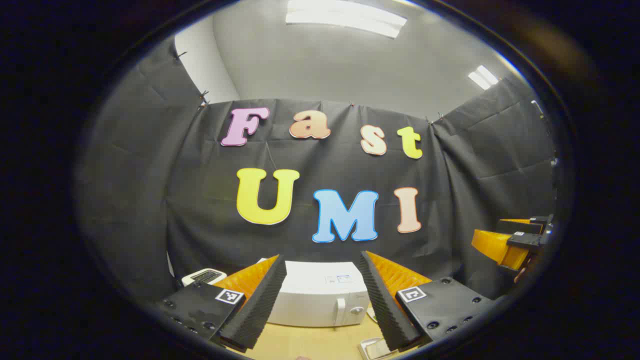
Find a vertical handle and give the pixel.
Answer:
(340, 311)

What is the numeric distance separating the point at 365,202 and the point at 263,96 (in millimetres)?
2665

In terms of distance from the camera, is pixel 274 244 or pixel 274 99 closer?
pixel 274 244

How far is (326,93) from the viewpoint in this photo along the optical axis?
7.060 feet

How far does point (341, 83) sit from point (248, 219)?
233.0 centimetres

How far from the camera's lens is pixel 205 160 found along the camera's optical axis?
800 millimetres

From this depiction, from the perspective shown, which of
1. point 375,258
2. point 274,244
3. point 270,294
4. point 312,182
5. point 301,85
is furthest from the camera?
point 301,85

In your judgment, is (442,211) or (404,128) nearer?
(442,211)

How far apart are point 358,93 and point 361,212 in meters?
2.169

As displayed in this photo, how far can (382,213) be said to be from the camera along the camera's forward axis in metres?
0.817

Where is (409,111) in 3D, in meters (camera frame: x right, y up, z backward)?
(1.519, 1.370, -2.166)

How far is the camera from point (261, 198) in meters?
0.789

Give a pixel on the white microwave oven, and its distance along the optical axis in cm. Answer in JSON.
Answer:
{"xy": [310, 294], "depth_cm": 37.0}

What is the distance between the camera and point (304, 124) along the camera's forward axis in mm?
978

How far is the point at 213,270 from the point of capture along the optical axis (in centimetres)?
52.2

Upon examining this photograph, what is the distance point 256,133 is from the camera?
93.0cm

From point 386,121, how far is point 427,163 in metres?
0.470

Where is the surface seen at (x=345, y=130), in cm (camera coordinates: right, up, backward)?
(16.5, 38.8, -98.4)

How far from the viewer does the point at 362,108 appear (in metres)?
1.087
